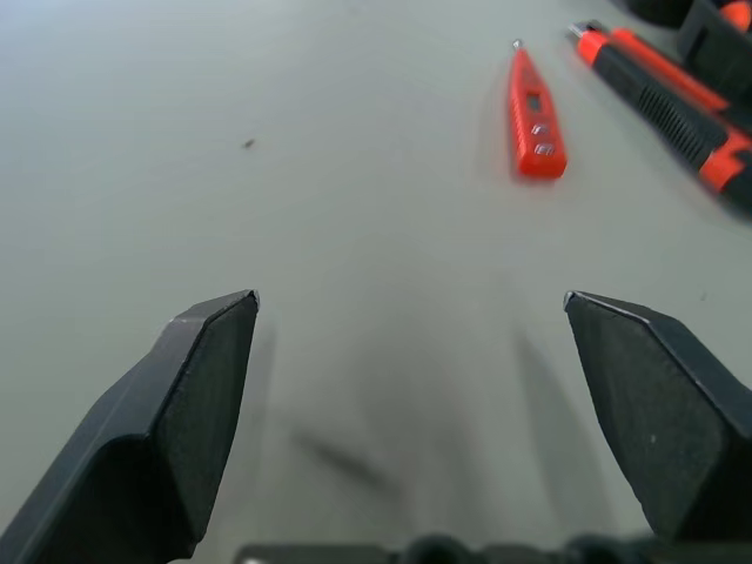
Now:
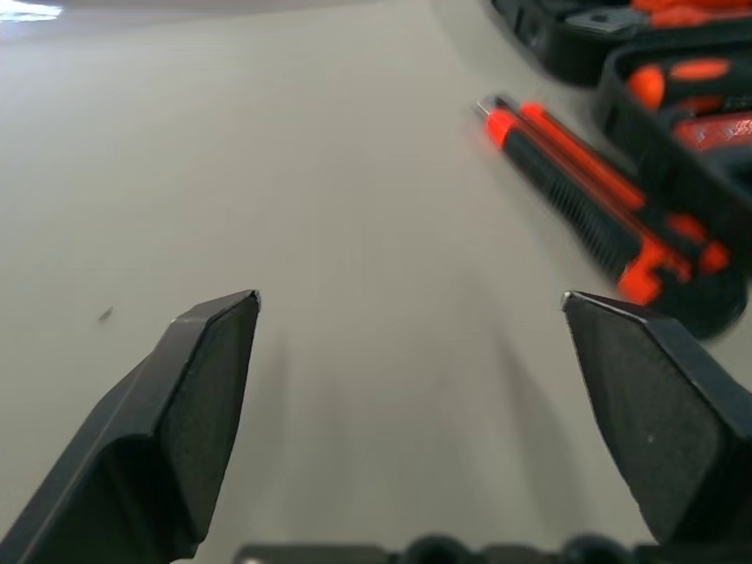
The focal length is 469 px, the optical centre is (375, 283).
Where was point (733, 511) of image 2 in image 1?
on the gripper
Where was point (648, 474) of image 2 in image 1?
on the gripper
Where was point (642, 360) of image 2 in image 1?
on the gripper
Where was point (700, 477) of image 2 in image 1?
on the gripper
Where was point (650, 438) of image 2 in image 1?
on the gripper
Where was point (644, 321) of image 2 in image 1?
on the gripper
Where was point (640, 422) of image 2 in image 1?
on the gripper
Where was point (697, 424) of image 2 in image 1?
on the gripper
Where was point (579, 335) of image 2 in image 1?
on the gripper
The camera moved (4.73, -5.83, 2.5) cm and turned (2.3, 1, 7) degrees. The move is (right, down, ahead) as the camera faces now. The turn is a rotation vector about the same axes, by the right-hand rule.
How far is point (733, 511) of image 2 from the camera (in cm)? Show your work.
In image 1: it moves with the camera, so can't triangulate
Estimated depth ≈ 5.9 cm
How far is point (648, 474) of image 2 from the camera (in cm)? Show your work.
In image 1: it moves with the camera, so can't triangulate
Estimated depth ≈ 7.3 cm
